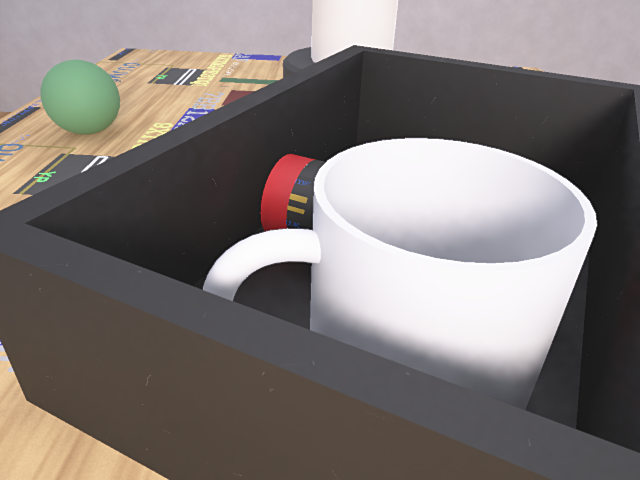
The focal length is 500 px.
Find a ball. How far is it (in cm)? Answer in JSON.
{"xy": [80, 97], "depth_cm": 37.1}
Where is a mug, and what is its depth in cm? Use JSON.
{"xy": [426, 296], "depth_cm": 12.6}
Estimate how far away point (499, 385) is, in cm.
14.5
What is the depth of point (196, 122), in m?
0.230
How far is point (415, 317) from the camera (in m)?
0.131
